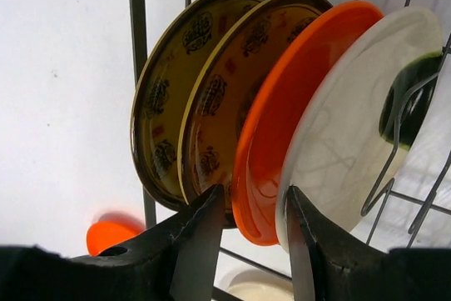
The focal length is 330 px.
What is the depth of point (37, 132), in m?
0.45
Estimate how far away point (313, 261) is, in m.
0.07
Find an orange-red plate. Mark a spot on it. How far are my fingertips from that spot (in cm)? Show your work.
Where the fingertips would meet: at (254, 194), depth: about 14.9 cm
Orange-red plate: at (293, 96), depth: about 15.3 cm
Forward = object depth - fingertip depth = 15.3 - 14.9 = 0.4 cm
Right of the fingertips: about 1.8 cm
Down from the fingertips: about -4.5 cm
Straight-line distance = sqrt(forward^2 + right^2 + down^2) = sqrt(0.4^2 + 1.8^2 + (-4.5)^2) = 4.9 cm
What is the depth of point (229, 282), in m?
0.41
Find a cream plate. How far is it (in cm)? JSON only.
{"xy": [359, 121], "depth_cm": 19.0}
